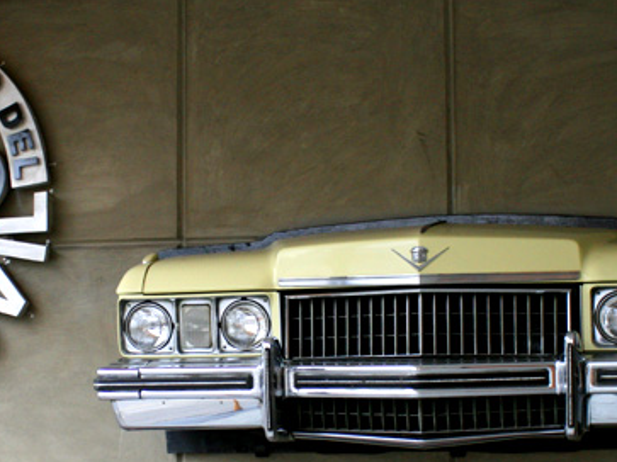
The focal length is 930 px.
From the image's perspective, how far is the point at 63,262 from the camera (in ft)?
12.8

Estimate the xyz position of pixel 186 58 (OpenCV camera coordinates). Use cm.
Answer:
(-52, -73, 397)

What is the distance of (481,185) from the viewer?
12.3 ft

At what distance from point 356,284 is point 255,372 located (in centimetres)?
43

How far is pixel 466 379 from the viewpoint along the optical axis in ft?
9.20

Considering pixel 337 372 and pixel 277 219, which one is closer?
pixel 337 372

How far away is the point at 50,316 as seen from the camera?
3.89 meters

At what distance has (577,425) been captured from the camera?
2.81 m

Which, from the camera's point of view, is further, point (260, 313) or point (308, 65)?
point (308, 65)

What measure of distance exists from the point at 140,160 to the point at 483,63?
1.47 m

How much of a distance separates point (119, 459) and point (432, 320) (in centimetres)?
161

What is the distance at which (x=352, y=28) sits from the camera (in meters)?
3.92

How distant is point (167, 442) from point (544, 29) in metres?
2.23

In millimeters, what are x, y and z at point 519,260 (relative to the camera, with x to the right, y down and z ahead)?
(655, 94, 2917)

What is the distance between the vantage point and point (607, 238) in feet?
10.6

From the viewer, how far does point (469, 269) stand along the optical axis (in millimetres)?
2894

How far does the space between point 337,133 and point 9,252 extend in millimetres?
1467

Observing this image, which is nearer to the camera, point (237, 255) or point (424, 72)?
point (237, 255)

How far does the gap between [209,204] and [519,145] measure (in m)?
1.27

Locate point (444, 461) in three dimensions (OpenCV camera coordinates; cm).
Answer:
(53, 90, 362)

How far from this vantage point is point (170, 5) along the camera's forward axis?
13.1 ft
